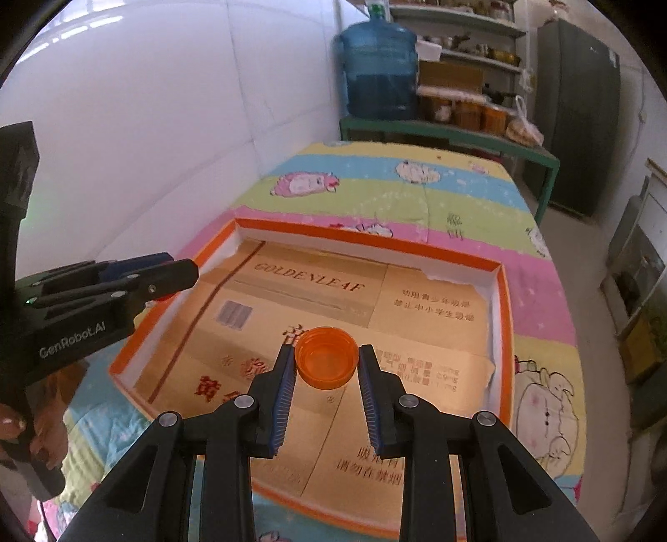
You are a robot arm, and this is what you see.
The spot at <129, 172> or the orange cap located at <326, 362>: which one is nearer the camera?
The orange cap located at <326, 362>.

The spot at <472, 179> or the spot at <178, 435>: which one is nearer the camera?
The spot at <178, 435>.

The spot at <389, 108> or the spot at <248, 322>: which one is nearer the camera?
The spot at <248, 322>.

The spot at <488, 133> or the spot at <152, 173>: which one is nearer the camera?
The spot at <152, 173>.

